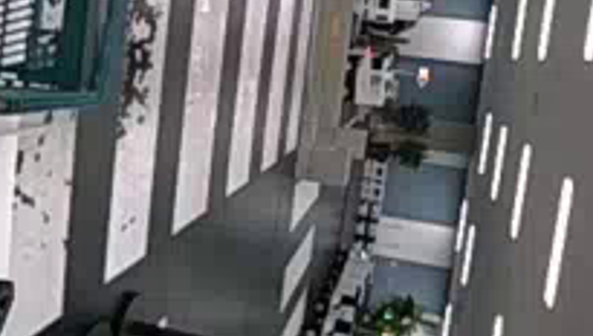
What distance is point 122,157 from the camera at? Give it in centimeters.
Answer:
258 cm.
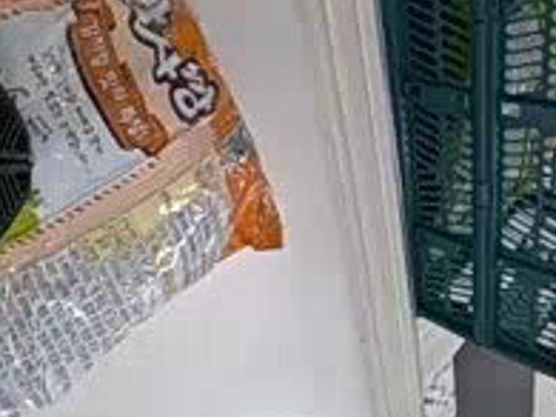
What distance is point 129,352 from the camera at? Give it in centimeters.
Answer:
32 cm.
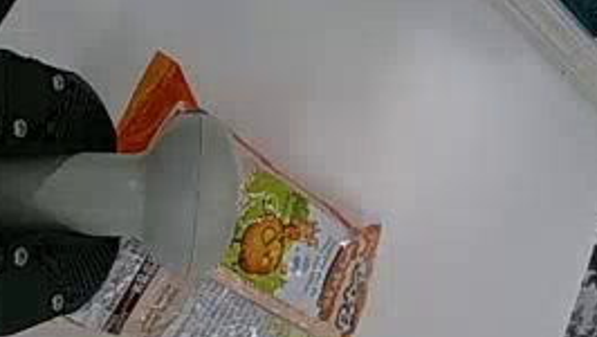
What distance is the orange bag seen at 297,313 from the camera at? Give it in centimeters.
Answer:
31 cm.
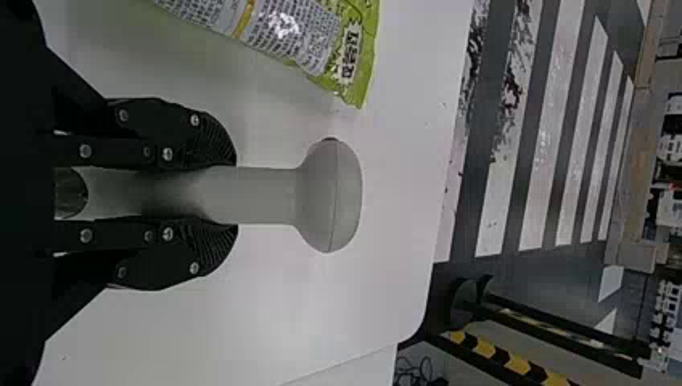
What distance is point 558,65 from the camera at? Give it in centimeters.
Answer:
281 cm.
